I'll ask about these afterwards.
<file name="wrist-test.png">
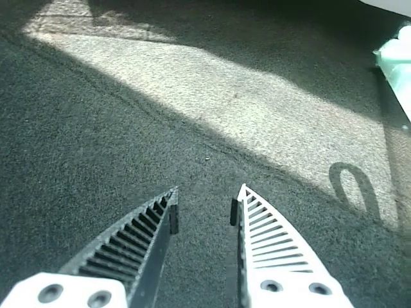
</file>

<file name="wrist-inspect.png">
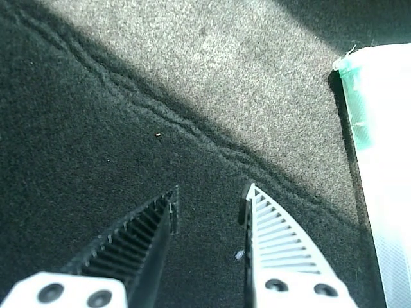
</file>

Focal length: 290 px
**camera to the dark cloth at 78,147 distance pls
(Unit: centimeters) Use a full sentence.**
Along the camera's viewing axis, the dark cloth at 78,147 is 19.0 cm out.

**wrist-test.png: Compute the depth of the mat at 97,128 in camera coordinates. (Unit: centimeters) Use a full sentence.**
As far as I can tell, the mat at 97,128 is 25.5 cm from the camera.

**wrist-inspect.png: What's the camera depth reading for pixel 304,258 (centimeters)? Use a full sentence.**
The camera sees pixel 304,258 at a depth of 9.0 cm.

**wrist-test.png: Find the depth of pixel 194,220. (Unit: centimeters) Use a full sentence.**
Looking through the camera, pixel 194,220 is about 20.3 cm away.

